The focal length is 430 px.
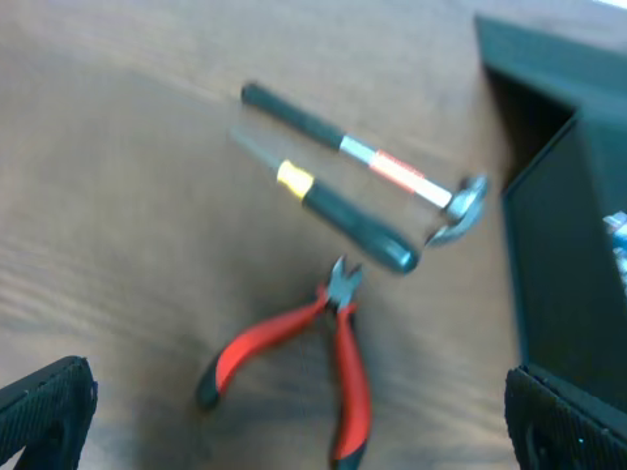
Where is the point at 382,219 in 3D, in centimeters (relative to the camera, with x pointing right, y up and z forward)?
(4.3, 0.9, 27.0)

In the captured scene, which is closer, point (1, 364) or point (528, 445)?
point (528, 445)

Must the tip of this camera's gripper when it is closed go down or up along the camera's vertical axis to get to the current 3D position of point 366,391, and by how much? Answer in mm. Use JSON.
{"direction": "down", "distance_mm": 40}

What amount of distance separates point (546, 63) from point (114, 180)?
396 millimetres

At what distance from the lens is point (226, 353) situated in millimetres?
196

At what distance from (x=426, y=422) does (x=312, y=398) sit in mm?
58

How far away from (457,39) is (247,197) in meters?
0.28

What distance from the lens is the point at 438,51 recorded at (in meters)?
0.38

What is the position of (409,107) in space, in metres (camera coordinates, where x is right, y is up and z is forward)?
(0.075, 0.100, 0.335)

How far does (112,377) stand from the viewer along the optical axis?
19.1 centimetres

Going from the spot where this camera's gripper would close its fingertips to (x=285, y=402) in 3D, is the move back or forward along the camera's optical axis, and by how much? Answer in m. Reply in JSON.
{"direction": "forward", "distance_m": 0.106}

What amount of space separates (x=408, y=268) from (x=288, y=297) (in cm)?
6.9

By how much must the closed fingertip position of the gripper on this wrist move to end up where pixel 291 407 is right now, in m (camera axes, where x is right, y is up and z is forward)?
(-0.007, -0.048, 0.105)

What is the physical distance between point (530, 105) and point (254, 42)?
9.49 inches

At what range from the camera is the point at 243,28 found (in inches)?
13.71

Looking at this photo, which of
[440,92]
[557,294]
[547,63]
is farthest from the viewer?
[547,63]

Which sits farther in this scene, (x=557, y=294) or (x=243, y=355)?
(x=557, y=294)

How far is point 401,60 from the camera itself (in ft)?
1.20

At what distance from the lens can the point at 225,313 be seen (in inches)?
8.58

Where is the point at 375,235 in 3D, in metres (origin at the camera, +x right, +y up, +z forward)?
(0.035, 0.000, 0.241)

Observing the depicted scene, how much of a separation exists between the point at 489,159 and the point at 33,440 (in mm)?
319

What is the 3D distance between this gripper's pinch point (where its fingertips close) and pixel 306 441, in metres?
0.12

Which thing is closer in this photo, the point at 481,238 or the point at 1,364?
the point at 1,364

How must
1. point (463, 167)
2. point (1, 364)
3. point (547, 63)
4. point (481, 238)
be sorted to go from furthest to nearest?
point (547, 63) > point (463, 167) > point (481, 238) > point (1, 364)

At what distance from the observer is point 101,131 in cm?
26.3

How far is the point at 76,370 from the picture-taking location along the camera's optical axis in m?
0.09

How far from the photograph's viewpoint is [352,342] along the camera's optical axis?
211 millimetres
